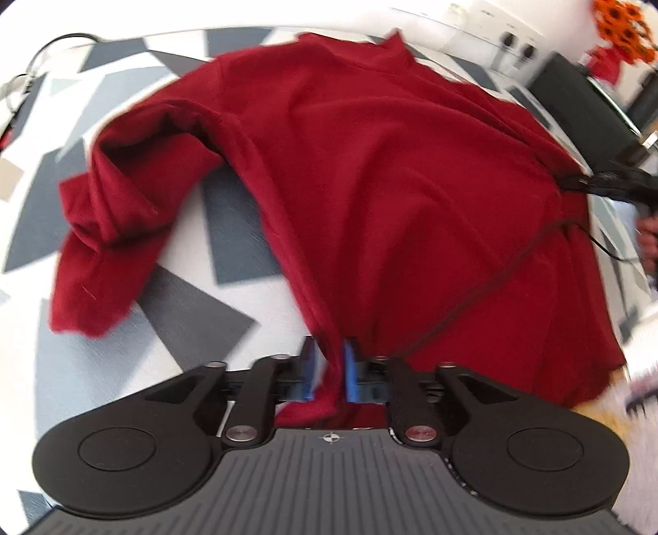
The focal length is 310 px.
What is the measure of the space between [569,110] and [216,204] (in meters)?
0.732

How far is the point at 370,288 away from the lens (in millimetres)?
183

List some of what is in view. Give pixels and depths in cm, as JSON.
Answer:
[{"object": "shirt", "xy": [370, 173], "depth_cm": 21.3}]

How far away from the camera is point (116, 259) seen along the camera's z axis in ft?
0.498

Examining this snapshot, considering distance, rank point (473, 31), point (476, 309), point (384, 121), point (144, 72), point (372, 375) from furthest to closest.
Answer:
point (473, 31)
point (144, 72)
point (384, 121)
point (476, 309)
point (372, 375)

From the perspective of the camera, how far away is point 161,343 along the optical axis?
0.166m

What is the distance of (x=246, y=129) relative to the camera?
19.8 centimetres

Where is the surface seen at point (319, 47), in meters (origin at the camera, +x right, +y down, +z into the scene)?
(-0.012, -0.227, 0.250)

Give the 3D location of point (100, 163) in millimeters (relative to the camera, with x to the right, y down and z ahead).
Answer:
(-128, -59, 126)

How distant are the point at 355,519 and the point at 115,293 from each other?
0.175 metres

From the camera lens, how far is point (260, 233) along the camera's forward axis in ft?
0.679

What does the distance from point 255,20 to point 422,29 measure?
29.7 centimetres

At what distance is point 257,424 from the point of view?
6.2cm

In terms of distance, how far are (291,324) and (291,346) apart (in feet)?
0.044

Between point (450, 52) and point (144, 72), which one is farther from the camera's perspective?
point (450, 52)

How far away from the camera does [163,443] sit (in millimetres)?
51

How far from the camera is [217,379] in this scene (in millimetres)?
82

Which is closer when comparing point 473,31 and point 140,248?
point 140,248
